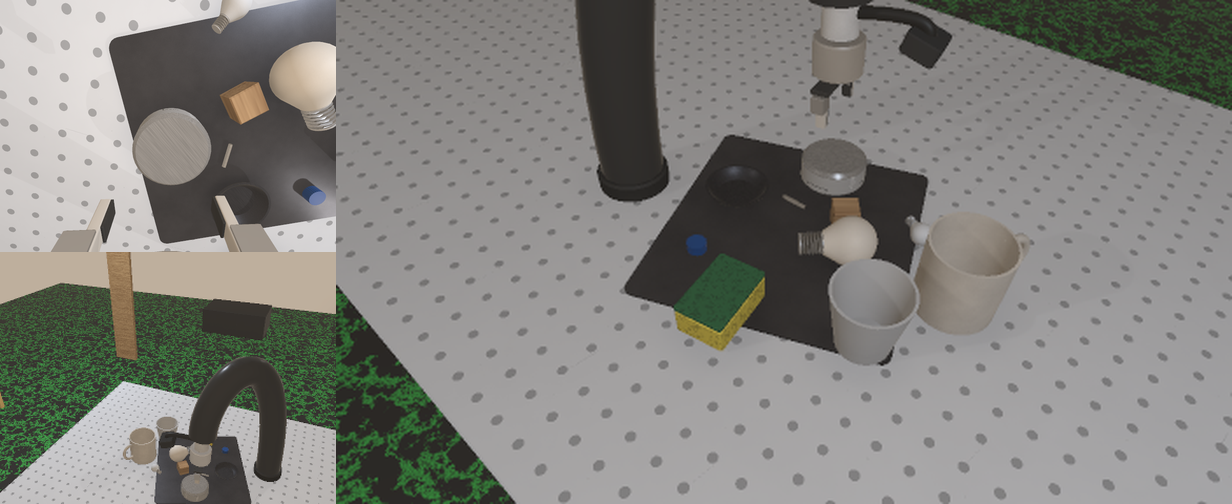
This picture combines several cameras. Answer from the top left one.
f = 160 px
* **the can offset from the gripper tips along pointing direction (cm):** 6
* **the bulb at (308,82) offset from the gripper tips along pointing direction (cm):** 4
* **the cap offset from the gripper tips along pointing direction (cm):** 8
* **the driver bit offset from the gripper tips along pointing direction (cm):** 9
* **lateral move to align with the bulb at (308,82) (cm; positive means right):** +12
